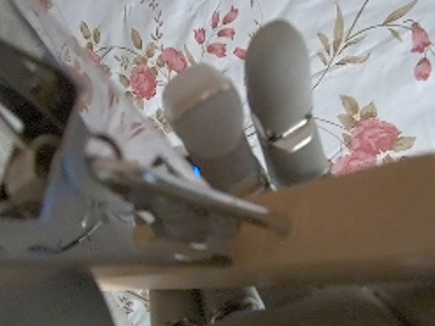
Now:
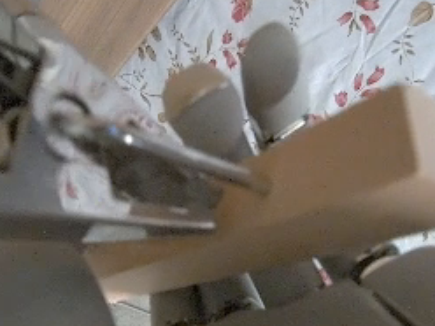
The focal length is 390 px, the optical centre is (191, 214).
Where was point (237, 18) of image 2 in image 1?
out of view
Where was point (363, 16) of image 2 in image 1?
out of view
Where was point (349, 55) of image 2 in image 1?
out of view
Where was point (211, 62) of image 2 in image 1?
out of view
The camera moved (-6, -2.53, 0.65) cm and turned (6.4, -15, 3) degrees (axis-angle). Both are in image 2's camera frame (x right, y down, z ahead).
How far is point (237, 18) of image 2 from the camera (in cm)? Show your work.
Match in image 1: out of view, so can't triangulate
Depth by eye ≈ 57.2 cm
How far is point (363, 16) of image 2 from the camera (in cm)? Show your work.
Match in image 1: out of view, so can't triangulate
Depth by eye ≈ 47.3 cm
